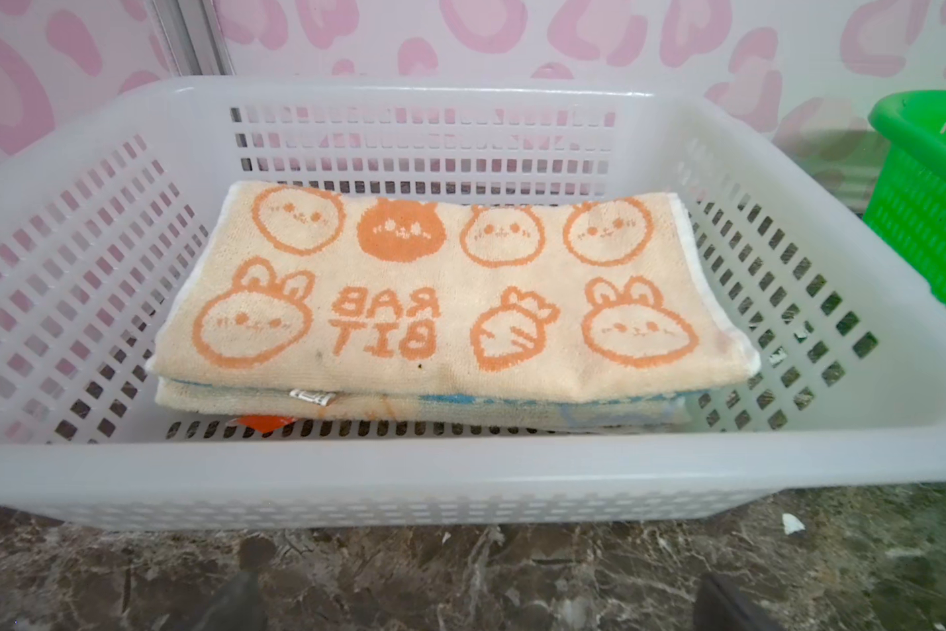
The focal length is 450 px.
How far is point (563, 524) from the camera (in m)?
0.202
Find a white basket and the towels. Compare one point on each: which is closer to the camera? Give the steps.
White basket: at (440, 477), depth ≈ 9.7 cm
Towels: at (440, 292), depth ≈ 22.7 cm
Compare the depths: 9.7 < 22.7
Answer: white basket
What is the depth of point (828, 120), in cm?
39.0
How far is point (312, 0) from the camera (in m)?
0.368
